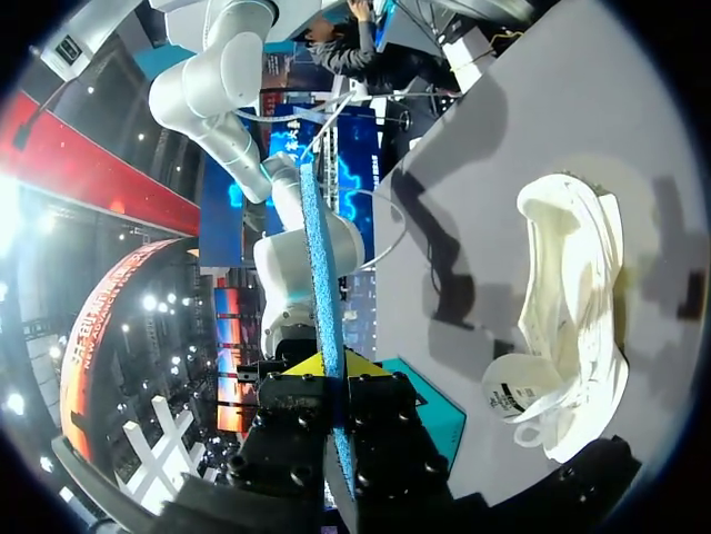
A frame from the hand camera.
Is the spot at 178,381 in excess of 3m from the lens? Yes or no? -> yes
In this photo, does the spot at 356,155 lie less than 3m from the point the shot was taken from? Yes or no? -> yes
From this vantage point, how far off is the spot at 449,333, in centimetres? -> 43.8cm
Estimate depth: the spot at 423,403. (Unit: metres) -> 0.417m
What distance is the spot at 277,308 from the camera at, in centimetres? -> 33.0cm
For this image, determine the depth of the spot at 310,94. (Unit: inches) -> 179.7in
